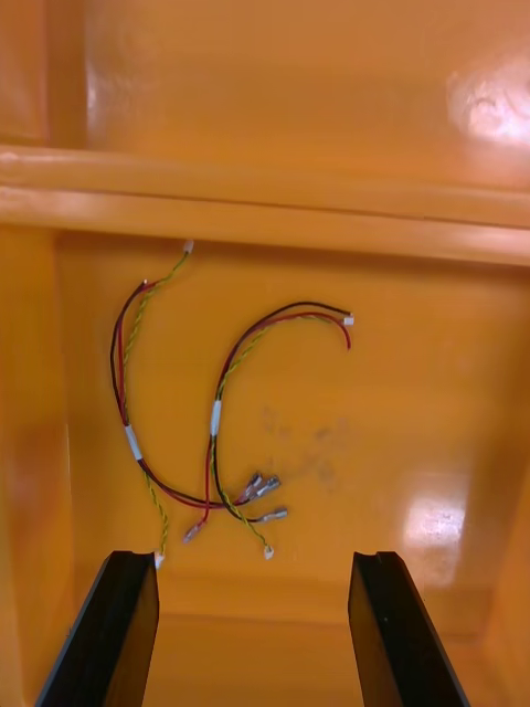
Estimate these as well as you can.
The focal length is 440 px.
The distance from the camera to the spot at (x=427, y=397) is 10.5 inches.
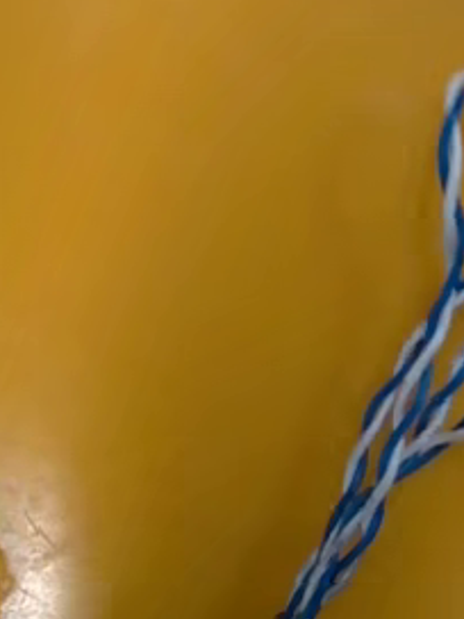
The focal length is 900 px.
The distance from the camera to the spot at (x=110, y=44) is 4.0 inches.
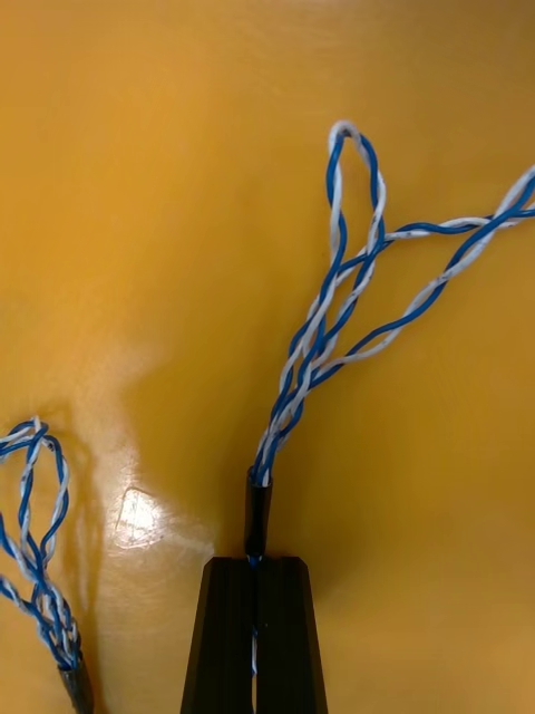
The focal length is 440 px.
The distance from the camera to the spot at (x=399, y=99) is 2.7 inches.
